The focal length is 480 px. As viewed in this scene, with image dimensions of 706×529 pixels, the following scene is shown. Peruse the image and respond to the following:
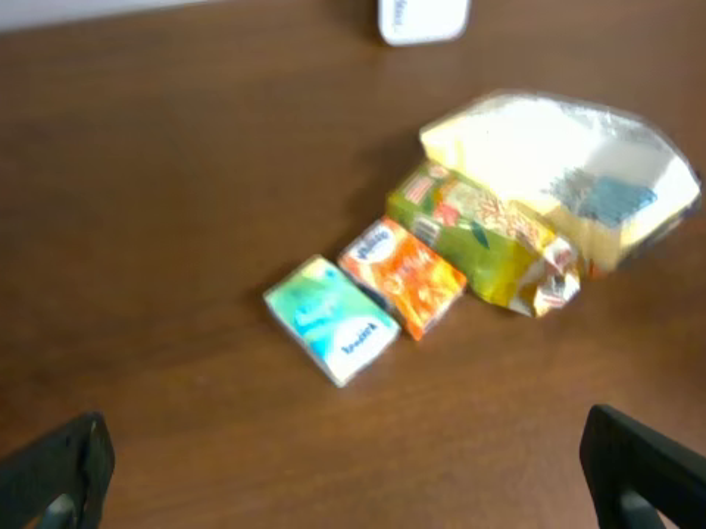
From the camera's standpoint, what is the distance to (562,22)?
522mm

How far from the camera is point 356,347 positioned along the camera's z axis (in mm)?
299

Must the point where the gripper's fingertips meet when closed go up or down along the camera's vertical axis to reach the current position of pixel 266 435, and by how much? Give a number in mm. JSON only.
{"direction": "down", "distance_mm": 73}

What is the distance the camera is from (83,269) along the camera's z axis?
360 millimetres

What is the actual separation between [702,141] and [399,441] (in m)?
0.39

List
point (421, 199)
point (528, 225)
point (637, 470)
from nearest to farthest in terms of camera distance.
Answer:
point (637, 470), point (528, 225), point (421, 199)

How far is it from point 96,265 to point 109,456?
1.007 ft

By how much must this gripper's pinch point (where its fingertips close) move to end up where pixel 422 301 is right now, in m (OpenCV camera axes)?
(0.048, -0.009, 0.220)

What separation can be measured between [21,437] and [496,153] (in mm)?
374

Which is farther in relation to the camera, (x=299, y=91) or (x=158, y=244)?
(x=299, y=91)

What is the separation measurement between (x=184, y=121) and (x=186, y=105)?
0.02 meters

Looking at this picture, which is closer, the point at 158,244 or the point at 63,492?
the point at 63,492

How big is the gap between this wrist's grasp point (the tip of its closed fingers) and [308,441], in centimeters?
21.7

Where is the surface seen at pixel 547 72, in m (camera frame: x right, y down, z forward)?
(0.195, -0.193, 0.479)

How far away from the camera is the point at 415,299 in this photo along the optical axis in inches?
12.43

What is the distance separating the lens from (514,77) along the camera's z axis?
47.5cm

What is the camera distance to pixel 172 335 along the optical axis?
0.33 metres

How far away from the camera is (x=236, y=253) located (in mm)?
368

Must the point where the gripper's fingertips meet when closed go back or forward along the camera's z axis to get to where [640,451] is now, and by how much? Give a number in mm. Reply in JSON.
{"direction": "back", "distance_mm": 18}

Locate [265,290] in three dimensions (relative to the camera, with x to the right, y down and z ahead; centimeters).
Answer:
(-6.4, 1.9, 35.1)

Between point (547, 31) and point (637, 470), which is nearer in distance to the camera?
point (637, 470)

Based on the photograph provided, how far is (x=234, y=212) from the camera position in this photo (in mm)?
388

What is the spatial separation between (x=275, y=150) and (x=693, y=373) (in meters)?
0.36

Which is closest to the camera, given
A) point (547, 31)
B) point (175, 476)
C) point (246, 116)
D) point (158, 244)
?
point (175, 476)

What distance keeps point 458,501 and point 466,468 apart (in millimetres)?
20

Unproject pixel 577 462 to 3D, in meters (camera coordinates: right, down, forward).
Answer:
(0.137, 0.121, 0.290)

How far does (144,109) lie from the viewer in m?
0.45
